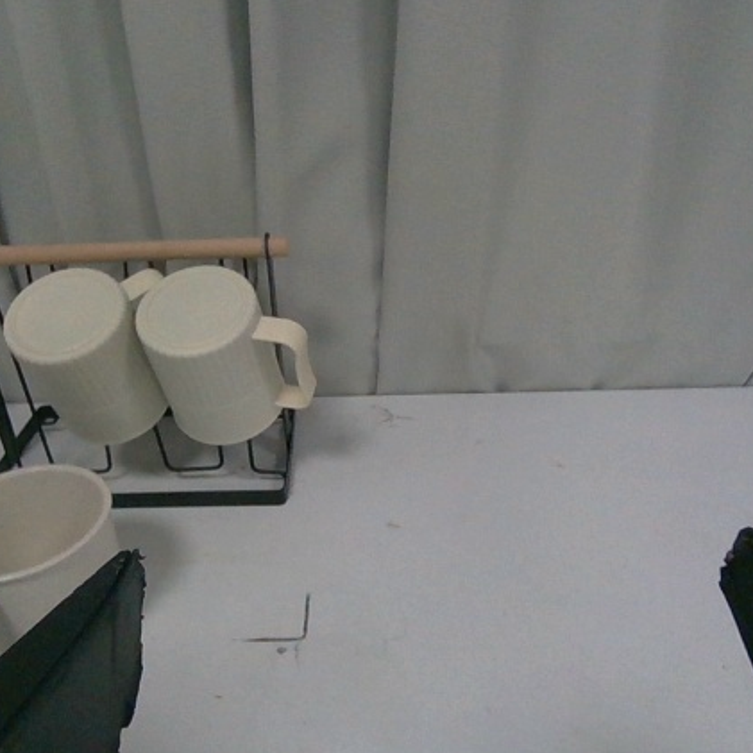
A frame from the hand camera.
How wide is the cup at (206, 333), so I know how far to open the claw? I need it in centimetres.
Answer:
Around 8.7 cm across.
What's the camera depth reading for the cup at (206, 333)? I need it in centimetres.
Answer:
Depth: 41.6 cm.
